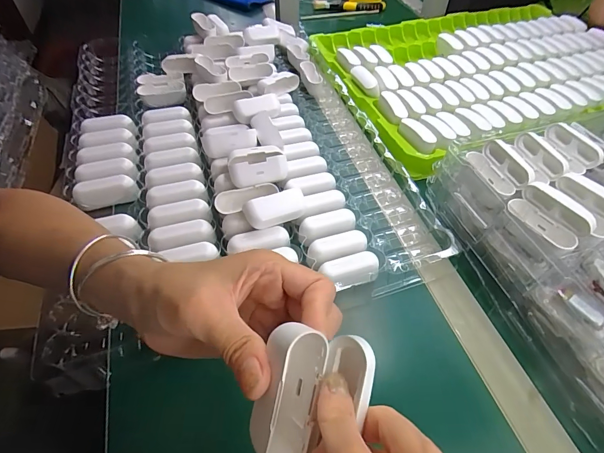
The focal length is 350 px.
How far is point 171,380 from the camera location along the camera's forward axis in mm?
310

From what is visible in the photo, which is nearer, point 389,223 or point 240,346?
point 240,346

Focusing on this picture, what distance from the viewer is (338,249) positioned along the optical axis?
355mm

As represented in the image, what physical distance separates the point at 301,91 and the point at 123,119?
0.258 metres

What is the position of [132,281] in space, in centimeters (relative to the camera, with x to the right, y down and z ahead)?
(-10.2, 3.3, 22.3)

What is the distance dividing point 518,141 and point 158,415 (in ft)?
1.430

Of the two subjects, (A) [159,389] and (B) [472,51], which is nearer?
(A) [159,389]

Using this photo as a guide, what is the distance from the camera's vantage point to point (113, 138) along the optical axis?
469mm

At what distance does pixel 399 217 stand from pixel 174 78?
1.325 feet

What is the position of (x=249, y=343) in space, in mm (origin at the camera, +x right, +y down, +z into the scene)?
(-26, 58, 178)

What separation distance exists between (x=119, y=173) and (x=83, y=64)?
28.0 cm

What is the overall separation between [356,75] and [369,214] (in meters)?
0.274

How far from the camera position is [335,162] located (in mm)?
461

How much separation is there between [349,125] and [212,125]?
19.5cm

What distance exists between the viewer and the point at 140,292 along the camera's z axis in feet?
0.709

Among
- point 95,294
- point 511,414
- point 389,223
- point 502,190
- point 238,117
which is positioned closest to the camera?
point 95,294

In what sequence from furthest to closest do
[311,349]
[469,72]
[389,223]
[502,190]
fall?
[469,72], [389,223], [502,190], [311,349]

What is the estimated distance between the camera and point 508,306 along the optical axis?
1.130 feet

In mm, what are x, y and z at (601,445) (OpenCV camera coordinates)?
(239, 174, 266)

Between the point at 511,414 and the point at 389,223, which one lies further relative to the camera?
the point at 389,223

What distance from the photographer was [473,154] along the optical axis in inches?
14.29

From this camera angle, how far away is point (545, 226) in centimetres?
31.4

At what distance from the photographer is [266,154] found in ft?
1.334
